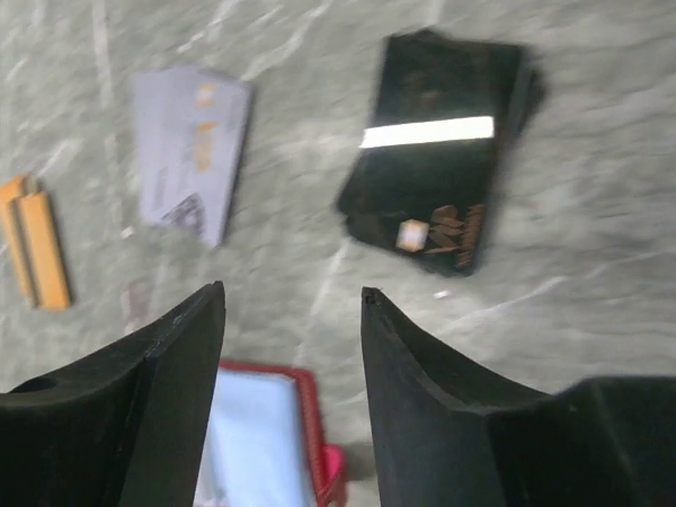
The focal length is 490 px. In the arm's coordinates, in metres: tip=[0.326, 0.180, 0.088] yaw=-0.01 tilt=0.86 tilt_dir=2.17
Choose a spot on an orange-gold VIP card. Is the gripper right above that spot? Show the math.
Orange-gold VIP card: at (192, 101)
Spot straight below the gripper: (392, 249)
Error right in the picture: about -0.113 m
Error up in the picture: about 0.066 m
Picture right, in the arm's axes = (cos(yaw), sin(yaw)) = (cos(-0.01), sin(-0.01)) = (1.000, -0.010)
Picture up, in the arm's axes = (-sin(yaw), cos(yaw)) = (0.010, 1.000)
Move = error right * picture right + error up * picture up = -0.113 * (1.000, -0.010) + 0.066 * (0.010, 1.000) = (-0.112, 0.067) m
New position = tip + move = (0.326, 0.180) + (-0.112, 0.067) = (0.214, 0.247) m
Distance to move = sqrt((-0.112)^2 + 0.067^2) = 0.131 m
Lined up (within 0.02 m)? 0.131 >= 0.02, so no
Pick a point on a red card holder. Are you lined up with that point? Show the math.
Red card holder: at (325, 455)
Spot straight below the gripper: (392, 249)
Error right in the picture: about -0.036 m
Error up in the picture: about -0.116 m
Picture right, in the arm's axes = (cos(yaw), sin(yaw)) = (cos(-0.01), sin(-0.01)) = (1.000, -0.010)
Picture up, in the arm's axes = (-sin(yaw), cos(yaw)) = (0.010, 1.000)
Move = error right * picture right + error up * picture up = -0.036 * (1.000, -0.010) + (-0.116) * (0.010, 1.000) = (-0.037, -0.116) m
New position = tip + move = (0.326, 0.180) + (-0.037, -0.116) = (0.289, 0.064) m
Distance to move = sqrt((-0.037)^2 + (-0.116)^2) = 0.122 m
Lined up (within 0.02 m)? 0.122 >= 0.02, so no
